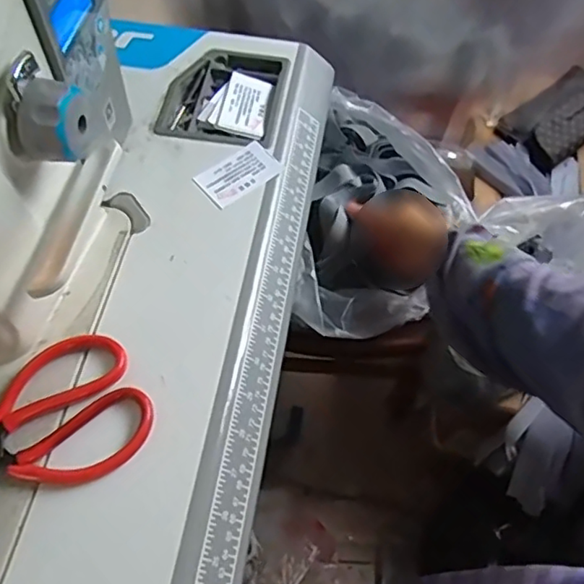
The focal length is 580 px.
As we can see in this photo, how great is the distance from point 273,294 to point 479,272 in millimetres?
180

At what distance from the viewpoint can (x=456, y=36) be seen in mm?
886

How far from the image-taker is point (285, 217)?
0.46 metres

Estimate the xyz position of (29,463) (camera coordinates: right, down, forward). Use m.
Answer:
(-0.155, 0.102, 0.342)

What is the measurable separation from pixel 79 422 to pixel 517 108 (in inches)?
34.84

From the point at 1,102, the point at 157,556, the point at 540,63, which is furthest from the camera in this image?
the point at 540,63

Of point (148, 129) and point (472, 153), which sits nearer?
point (148, 129)

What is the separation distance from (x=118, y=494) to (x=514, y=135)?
2.933 feet

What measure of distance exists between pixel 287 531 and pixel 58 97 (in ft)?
2.94

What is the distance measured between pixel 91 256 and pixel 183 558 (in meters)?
0.22

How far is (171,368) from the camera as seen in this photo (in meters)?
0.38

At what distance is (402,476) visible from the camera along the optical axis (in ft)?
3.53

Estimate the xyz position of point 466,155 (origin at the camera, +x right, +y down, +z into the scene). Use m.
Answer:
(0.284, -0.223, 0.937)

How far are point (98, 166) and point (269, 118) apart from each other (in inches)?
7.12

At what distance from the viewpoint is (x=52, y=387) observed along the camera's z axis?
0.37 m

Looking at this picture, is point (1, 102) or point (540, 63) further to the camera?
point (540, 63)

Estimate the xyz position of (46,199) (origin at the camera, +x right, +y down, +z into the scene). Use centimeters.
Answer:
(-15.0, -5.6, 35.2)

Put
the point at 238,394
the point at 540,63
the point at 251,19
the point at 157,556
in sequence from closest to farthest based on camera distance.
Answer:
the point at 157,556 → the point at 238,394 → the point at 251,19 → the point at 540,63

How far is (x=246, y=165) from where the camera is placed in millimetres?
470

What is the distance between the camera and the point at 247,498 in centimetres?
36.0

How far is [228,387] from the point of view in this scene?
14.88 inches

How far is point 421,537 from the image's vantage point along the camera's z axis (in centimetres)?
107.5
